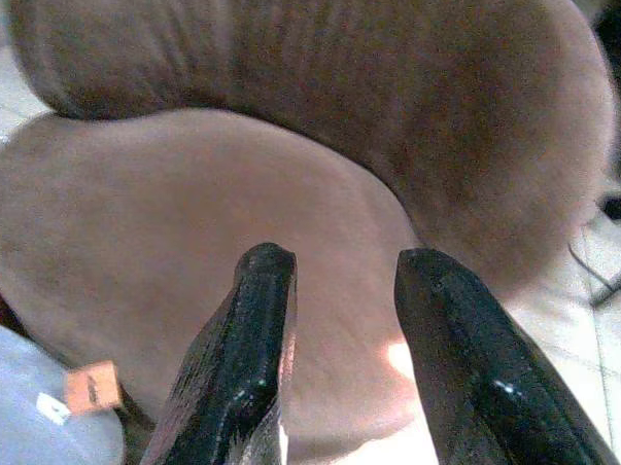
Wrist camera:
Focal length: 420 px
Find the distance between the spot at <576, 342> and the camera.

~100 cm.

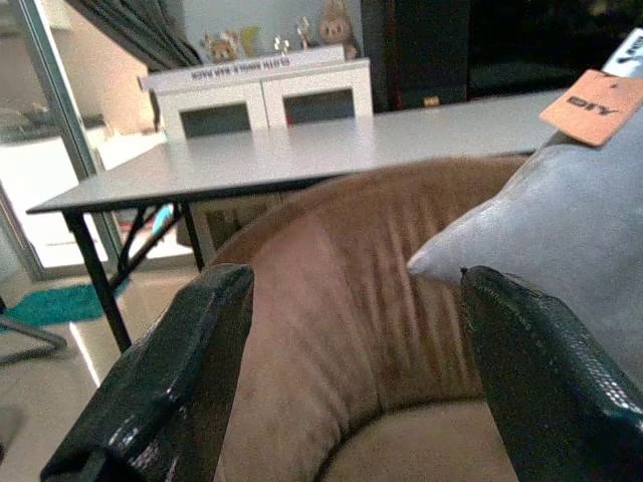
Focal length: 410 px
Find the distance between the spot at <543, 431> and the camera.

~7 cm.

